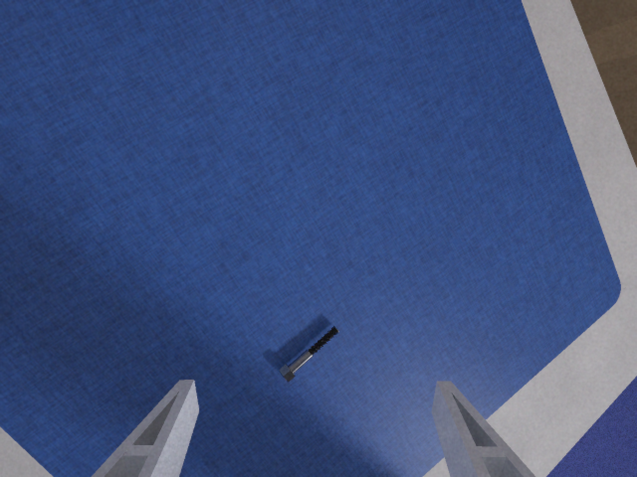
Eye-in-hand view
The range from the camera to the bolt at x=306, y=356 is 238 millimeters.
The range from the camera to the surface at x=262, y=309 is 233 millimeters.
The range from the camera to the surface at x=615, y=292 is 331 millimeters.
